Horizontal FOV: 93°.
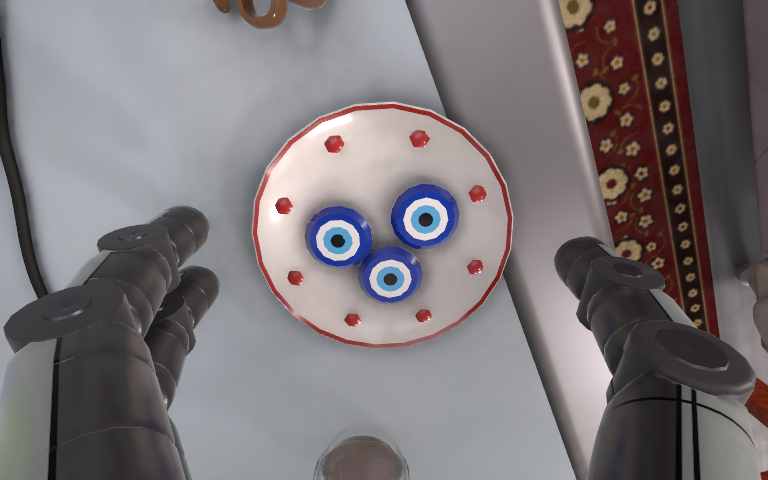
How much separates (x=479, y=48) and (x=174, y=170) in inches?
5.05

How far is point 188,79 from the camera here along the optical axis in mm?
136

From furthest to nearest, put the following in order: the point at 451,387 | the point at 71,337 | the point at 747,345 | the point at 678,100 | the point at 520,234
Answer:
1. the point at 747,345
2. the point at 678,100
3. the point at 451,387
4. the point at 520,234
5. the point at 71,337

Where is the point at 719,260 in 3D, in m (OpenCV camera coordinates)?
(0.688, 0.042, 0.743)

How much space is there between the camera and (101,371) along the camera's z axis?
5.3cm

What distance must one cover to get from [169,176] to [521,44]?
0.146 meters

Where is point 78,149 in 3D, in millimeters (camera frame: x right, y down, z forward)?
(-121, -36, 144)

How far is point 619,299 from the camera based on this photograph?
0.093 m

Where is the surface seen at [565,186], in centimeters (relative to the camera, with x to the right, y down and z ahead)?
(7.6, -2.2, 15.2)

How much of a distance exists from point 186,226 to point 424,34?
0.106 meters

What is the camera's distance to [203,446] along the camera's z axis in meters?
0.201

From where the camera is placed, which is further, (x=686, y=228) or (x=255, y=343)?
(x=686, y=228)

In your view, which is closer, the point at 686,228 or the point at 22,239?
the point at 22,239

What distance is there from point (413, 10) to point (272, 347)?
0.158 m

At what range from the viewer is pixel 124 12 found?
0.128 metres

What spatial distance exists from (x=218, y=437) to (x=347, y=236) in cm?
14.4

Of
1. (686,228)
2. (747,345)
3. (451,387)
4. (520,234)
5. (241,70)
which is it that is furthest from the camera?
(747,345)

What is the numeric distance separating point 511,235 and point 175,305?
120 millimetres

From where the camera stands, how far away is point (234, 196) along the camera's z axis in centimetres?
15.2

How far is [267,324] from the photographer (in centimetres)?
17.4

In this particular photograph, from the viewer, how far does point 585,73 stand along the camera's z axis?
0.609 m

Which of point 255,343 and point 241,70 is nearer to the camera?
point 241,70

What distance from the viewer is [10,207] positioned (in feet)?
0.498
